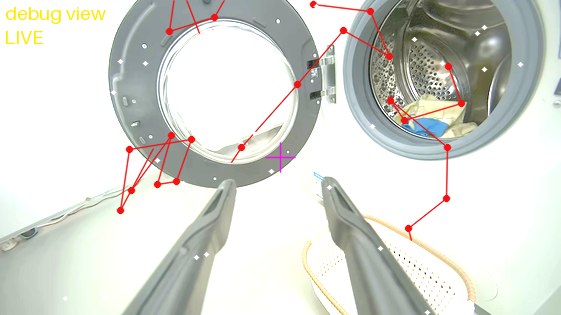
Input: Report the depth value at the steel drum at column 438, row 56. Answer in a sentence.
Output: Relative to the camera, the steel drum at column 438, row 56 sits at a depth of 60.3 centimetres.
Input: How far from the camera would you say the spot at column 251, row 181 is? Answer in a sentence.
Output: The distance from the camera to the spot at column 251, row 181 comes out to 55.9 centimetres.
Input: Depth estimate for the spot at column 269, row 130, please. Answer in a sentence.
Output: The spot at column 269, row 130 appears at a camera distance of 51.1 centimetres.
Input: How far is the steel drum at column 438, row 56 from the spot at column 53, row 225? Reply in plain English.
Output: Straight-line distance, the steel drum at column 438, row 56 to the spot at column 53, row 225: 168.2 centimetres.
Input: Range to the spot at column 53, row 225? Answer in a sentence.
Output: From where the picture was taken, the spot at column 53, row 225 is about 97.9 centimetres away.
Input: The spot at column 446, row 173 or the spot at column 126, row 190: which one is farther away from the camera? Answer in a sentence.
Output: Out of the spot at column 446, row 173 and the spot at column 126, row 190, the one further from the camera is the spot at column 126, row 190.
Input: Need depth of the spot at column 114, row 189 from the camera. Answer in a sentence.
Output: From the lens, the spot at column 114, row 189 is about 111.9 centimetres away.
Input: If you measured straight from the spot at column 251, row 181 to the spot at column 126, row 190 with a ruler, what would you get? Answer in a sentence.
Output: The real-world distance between the spot at column 251, row 181 and the spot at column 126, row 190 is approximately 97.6 centimetres.
